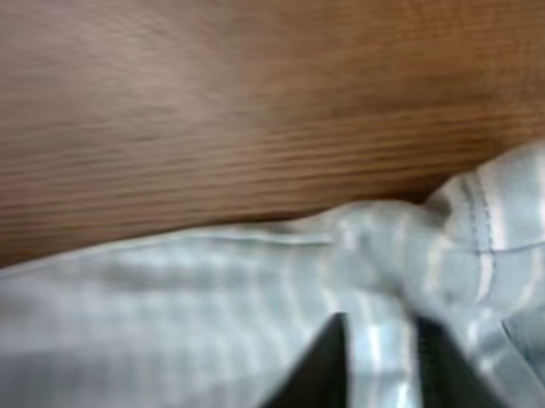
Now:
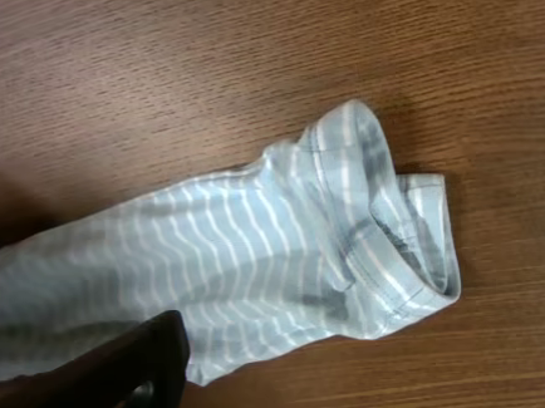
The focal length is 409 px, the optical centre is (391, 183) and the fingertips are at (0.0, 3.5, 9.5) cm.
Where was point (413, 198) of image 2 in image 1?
out of view
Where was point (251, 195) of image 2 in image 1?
[304, 280]
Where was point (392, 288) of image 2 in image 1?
out of view
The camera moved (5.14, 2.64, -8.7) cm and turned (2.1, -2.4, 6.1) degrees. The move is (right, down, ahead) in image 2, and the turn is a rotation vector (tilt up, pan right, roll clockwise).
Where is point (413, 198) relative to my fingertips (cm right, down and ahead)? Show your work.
In image 1: out of view, so can't triangulate
Depth by eye ≈ 19.2 cm
Right of the camera = (x − centre x) × depth / focal length = (413 − 391) × 19.2 / 409 = 1.0 cm
Down from the camera = (y − centre y) × depth / focal length = (198 − 183) × 19.2 / 409 = 0.7 cm
Offset = (right, down, depth) − fingertips = (1.0, 0.7, 19.2) − (0.0, 3.5, 9.5) = (1.0, -2.8, 9.7) cm
Between the fingers? no
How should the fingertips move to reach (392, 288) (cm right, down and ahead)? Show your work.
In image 1: out of view, so can't triangulate
Depth by eye ≈ 19.4 cm
Right of the camera = (x − centre x) × depth / focal length = (392 − 391) × 19.4 / 409 = 0.0 cm
Down from the camera = (y − centre y) × depth / focal length = (288 − 183) × 19.4 / 409 = 5.0 cm
Offset = (right, down, depth) − fingertips = (0.0, 5.0, 19.4) − (0.0, 3.5, 9.5) = (0.0, 1.5, 9.9) cm
Between the fingers? no
